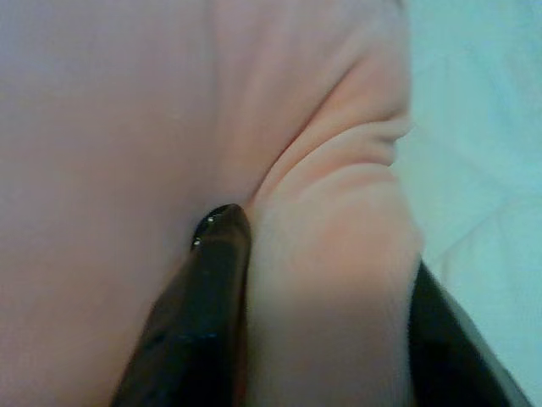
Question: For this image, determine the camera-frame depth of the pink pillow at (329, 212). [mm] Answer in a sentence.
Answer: The pink pillow at (329, 212) is at a depth of 80 mm.

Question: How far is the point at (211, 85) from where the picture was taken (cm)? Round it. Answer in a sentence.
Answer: The estimated depth of the point at (211, 85) from the camera is 9 cm.

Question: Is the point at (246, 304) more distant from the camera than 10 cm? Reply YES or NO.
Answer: NO

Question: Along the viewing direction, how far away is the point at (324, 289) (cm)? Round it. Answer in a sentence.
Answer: From the viewpoint of this photo, the point at (324, 289) is 7 cm away.

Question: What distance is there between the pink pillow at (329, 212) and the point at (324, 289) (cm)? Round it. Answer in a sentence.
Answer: The real-world distance between the pink pillow at (329, 212) and the point at (324, 289) is approximately 2 cm.

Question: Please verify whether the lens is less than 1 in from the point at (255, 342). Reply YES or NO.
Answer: NO

